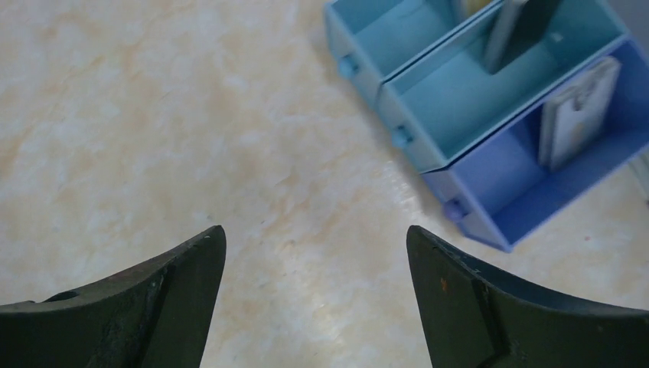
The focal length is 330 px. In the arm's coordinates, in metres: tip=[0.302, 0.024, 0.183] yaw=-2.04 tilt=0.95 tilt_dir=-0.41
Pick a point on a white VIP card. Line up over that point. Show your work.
White VIP card: at (575, 110)
Where the gripper would land: (331, 222)
Error right in the image ≈ 0.191 m
Error up in the image ≈ 0.089 m
Image right, in the arm's axes = (cos(yaw), sin(yaw)) = (cos(-2.04), sin(-2.04)) = (-0.452, -0.892)
Image up, in the arm's axes = (-sin(yaw), cos(yaw)) = (0.892, -0.452)
Move = error right · image right + error up · image up = 0.191 · (-0.452, -0.892) + 0.089 · (0.892, -0.452) = (-0.007, -0.211) m
Goal = tip + move = (0.302, 0.024) + (-0.007, -0.211) = (0.295, -0.187) m
Distance to move = √((-0.007)² + (-0.211)²) = 0.211 m
Lined up already (within 0.02 m)? 0.211 ≥ 0.02, so no
